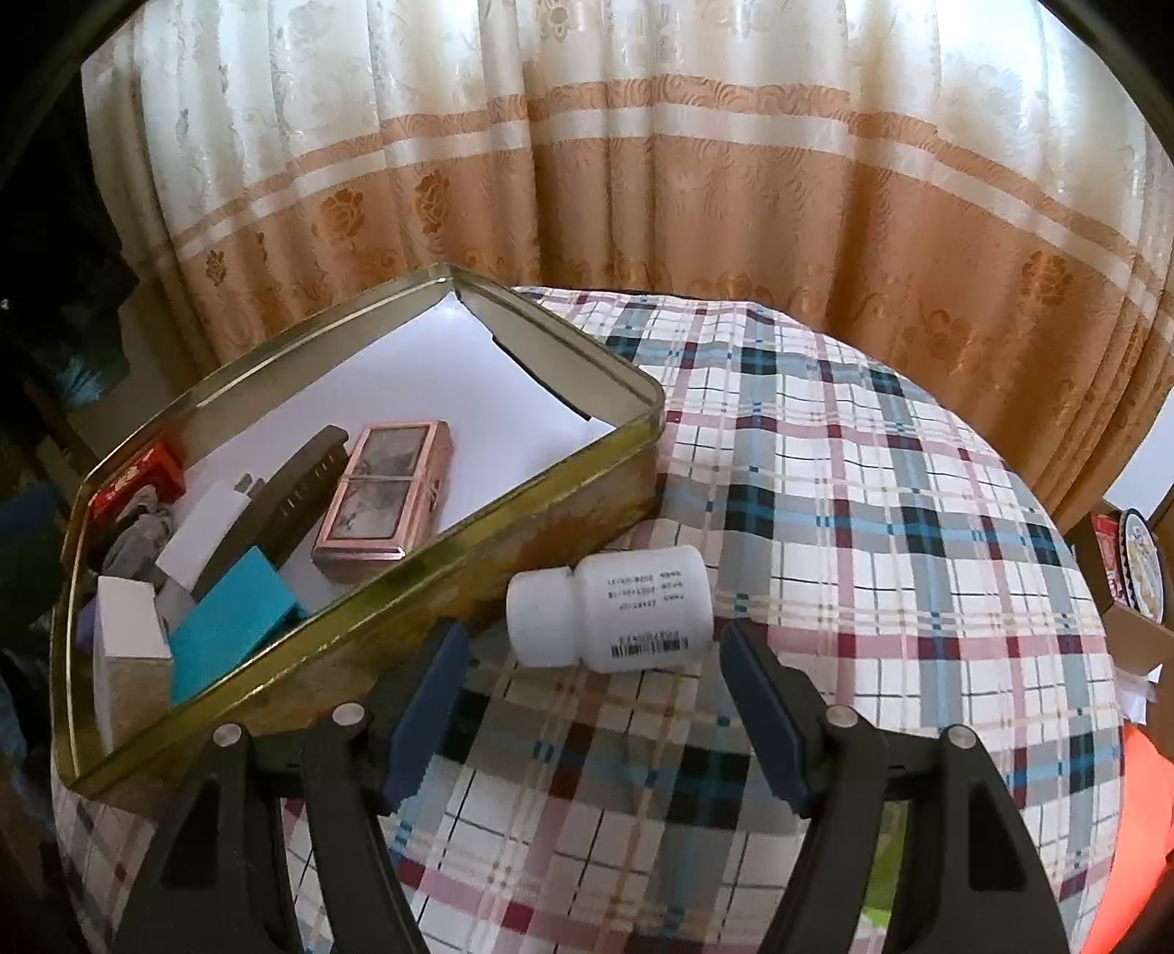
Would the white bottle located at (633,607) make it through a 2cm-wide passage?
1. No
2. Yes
1
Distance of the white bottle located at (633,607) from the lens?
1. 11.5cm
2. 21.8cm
1
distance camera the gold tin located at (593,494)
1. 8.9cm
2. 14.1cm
2
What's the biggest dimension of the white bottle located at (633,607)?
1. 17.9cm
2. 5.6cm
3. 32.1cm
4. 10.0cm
2
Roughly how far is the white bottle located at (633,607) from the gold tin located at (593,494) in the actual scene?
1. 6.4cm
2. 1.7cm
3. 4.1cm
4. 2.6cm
3
